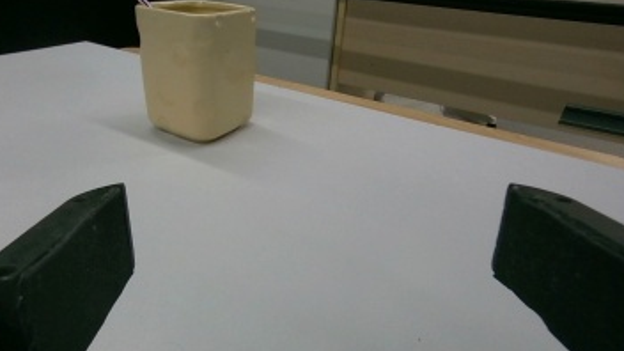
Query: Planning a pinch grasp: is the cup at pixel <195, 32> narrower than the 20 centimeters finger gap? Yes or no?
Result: Yes
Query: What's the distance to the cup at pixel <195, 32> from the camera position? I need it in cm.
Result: Approx. 29.2 centimeters
